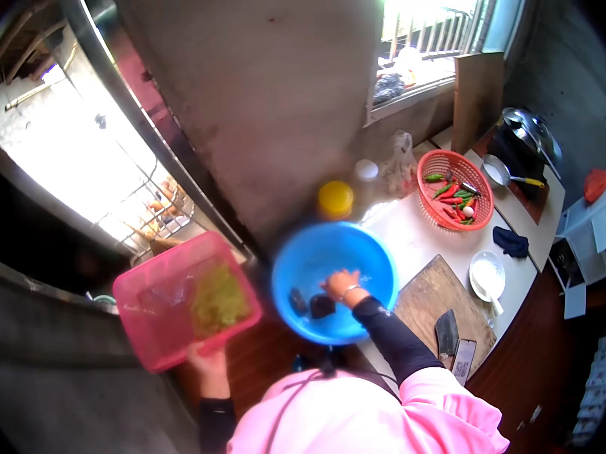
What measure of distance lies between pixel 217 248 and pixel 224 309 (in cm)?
14.3

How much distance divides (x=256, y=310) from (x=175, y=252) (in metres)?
0.230

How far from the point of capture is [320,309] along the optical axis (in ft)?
2.064

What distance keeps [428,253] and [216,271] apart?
657 millimetres

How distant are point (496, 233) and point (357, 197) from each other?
604 millimetres

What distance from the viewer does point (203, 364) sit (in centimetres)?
35.8

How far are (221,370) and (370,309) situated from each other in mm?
323

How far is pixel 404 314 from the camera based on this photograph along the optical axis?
0.579 m

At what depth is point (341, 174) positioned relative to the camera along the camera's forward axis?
2.209 ft

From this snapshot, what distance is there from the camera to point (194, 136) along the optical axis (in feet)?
1.003

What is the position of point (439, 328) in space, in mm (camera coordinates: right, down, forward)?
(399, 291, 544)

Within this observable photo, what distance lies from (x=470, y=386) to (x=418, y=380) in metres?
1.469

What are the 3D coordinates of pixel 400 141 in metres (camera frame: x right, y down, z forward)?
(0.307, -0.272, 0.656)

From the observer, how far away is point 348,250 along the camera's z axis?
64.0 centimetres

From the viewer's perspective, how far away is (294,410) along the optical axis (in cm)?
23.8

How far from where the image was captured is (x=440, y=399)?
16.5 cm

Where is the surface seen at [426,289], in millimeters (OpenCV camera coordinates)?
(363, 181, 598)

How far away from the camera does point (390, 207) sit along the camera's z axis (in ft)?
2.490
